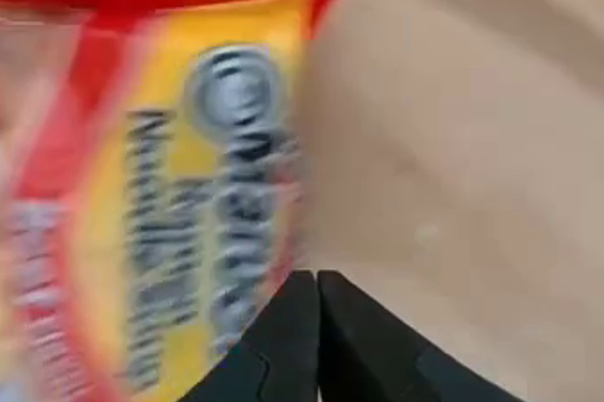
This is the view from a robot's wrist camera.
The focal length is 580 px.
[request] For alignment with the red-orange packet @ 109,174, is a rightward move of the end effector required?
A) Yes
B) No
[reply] B) No
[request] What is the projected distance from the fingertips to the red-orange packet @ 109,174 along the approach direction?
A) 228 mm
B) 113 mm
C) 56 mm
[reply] C) 56 mm
